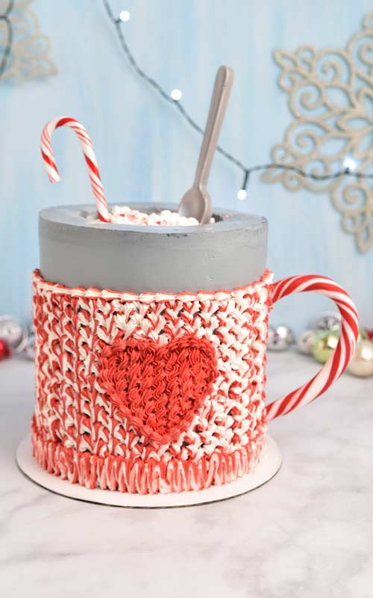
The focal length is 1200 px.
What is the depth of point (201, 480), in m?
0.86
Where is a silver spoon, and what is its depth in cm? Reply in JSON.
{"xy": [208, 147], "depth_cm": 93.0}
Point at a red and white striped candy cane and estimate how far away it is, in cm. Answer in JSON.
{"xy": [336, 356], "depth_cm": 90.0}
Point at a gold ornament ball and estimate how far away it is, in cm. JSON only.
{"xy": [324, 344], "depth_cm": 117.2}
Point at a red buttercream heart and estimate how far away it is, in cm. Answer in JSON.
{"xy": [158, 382], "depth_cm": 83.0}
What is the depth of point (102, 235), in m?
0.82
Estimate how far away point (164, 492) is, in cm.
85.1
